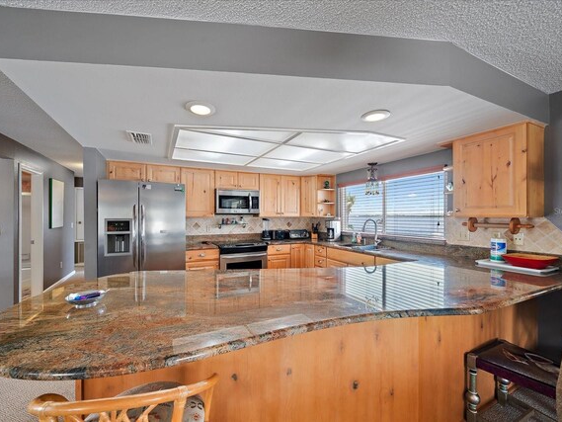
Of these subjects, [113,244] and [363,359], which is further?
[113,244]

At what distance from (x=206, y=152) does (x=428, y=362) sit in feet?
9.21

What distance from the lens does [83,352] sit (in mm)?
775

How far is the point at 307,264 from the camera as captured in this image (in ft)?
14.9

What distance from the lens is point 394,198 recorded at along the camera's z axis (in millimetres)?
3709

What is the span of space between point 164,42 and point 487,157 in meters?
2.64

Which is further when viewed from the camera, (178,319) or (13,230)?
(13,230)

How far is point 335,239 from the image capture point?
15.3 ft

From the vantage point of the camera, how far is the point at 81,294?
122 centimetres

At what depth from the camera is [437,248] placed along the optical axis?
3.05 meters

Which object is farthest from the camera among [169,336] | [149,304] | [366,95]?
[366,95]

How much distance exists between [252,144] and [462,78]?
1.82 metres

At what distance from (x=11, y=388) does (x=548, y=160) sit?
470 cm

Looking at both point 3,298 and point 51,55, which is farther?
point 3,298

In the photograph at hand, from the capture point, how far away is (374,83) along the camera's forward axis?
1.50m

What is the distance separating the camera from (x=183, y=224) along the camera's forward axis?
3.49 m

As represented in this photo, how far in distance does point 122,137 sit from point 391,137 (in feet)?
8.52

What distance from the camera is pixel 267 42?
1.36 m

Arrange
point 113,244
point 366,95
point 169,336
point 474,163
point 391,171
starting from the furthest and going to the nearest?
point 391,171 → point 113,244 → point 474,163 → point 366,95 → point 169,336

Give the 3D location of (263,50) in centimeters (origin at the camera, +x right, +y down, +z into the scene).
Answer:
(-9, -83, 136)

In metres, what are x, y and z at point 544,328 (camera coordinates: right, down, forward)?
(2.14, 0.96, 2.19)

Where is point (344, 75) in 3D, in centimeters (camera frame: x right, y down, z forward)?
(34, -73, 144)

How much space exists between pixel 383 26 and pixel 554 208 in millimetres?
2088
